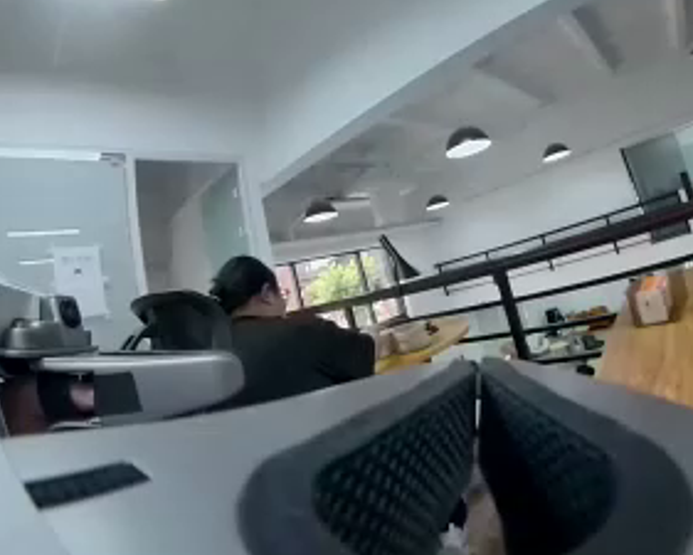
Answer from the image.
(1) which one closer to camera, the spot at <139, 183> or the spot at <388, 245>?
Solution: spot at <388, 245>
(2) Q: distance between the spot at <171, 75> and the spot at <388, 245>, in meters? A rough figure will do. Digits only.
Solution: 2.7
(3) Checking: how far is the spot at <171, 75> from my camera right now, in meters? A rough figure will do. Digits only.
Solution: 3.1
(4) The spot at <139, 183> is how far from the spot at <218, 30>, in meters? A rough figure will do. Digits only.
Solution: 1.6
